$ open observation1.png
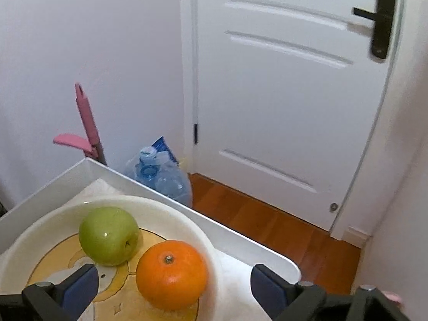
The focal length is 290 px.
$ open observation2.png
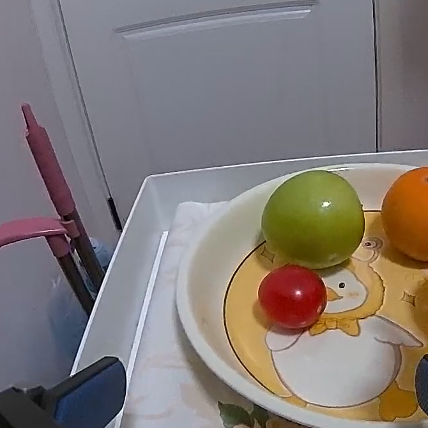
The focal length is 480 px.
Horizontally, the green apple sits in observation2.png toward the right.
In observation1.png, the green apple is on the left.
